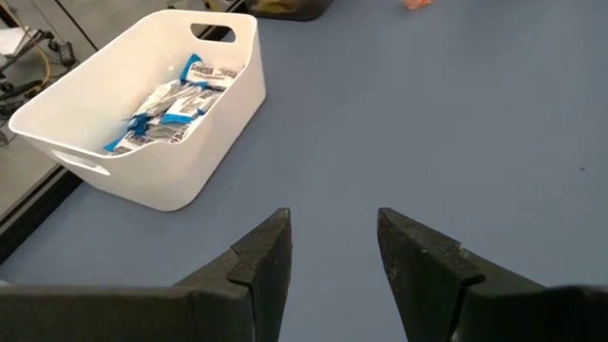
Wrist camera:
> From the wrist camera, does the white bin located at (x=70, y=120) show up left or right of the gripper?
left
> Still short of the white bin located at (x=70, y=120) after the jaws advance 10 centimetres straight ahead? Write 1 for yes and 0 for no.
1
